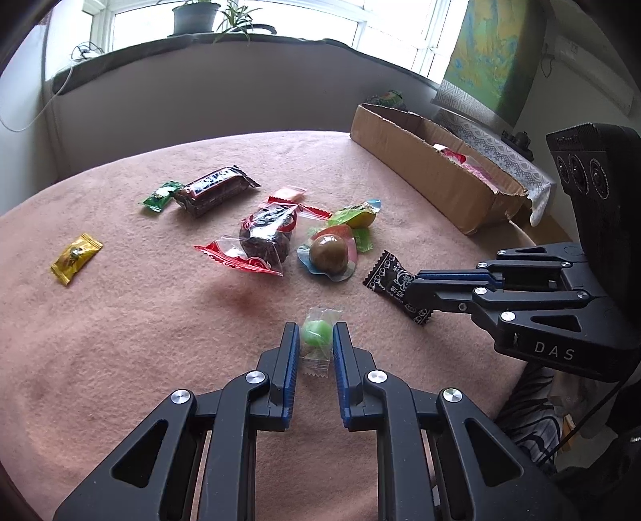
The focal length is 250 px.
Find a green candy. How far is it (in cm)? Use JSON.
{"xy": [317, 332], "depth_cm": 11.8}
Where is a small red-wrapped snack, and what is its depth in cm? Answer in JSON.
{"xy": [261, 248], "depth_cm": 14.2}
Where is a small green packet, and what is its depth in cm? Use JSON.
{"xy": [156, 201], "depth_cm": 17.8}
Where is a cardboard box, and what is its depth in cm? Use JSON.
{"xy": [401, 138], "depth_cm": 26.4}
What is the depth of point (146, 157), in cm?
23.3
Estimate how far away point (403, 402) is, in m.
0.07
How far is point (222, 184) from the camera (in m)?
0.19
